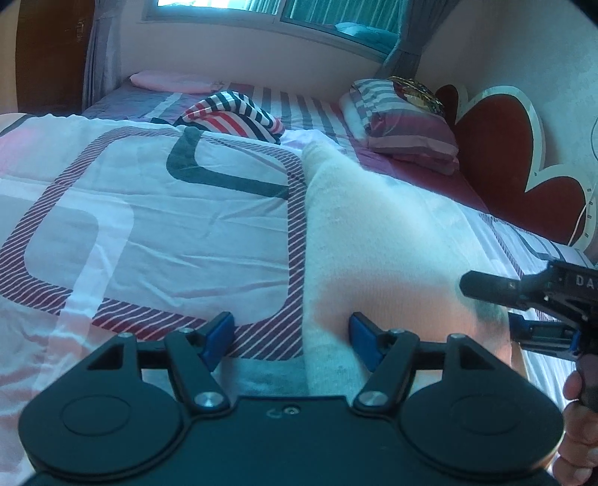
> how far point 243,199 from point 424,155
[a] 46.9 inches
[b] 116.7 inches
[c] 74.0 inches
[d] 184.1 inches
[a] 46.9 inches
> How far does the camera sit from point 460,55?
[a] 32.7 inches
[b] 51.3 inches
[b] 51.3 inches
> Which of point 196,160 and point 389,375 is the camera farther from?
[a] point 196,160
[b] point 389,375
[a] point 196,160
> What distance is point 243,199 from the camera at?
[a] 15.3 inches
[b] 9.3 inches
[b] 9.3 inches
> camera to point 424,155 distance pls
[a] 21.1 inches
[b] 95.6 inches
[c] 44.9 inches
[c] 44.9 inches
> What is the distance between the camera and point 524,187?
[a] 72.4 inches
[b] 35.5 inches
[b] 35.5 inches
